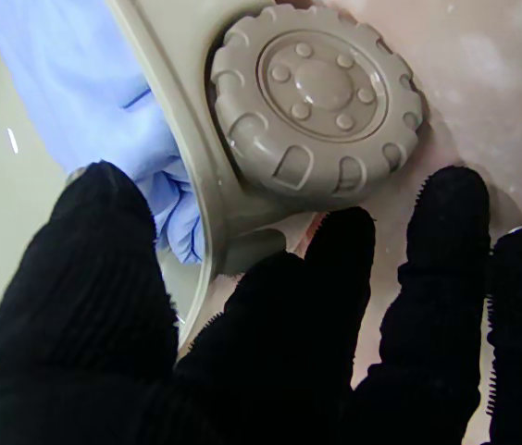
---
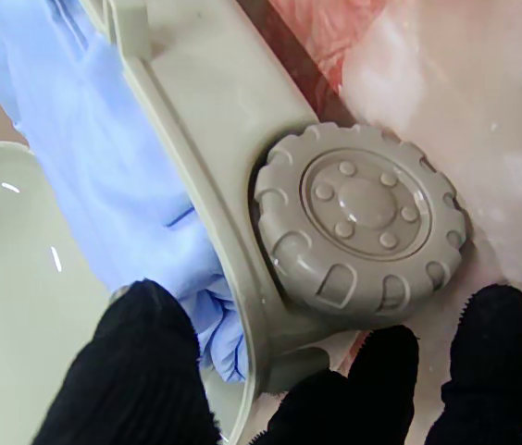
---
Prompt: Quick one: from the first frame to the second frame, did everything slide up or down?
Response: Down.

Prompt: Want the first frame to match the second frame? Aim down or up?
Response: Up.

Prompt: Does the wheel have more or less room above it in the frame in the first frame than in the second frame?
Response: Less.

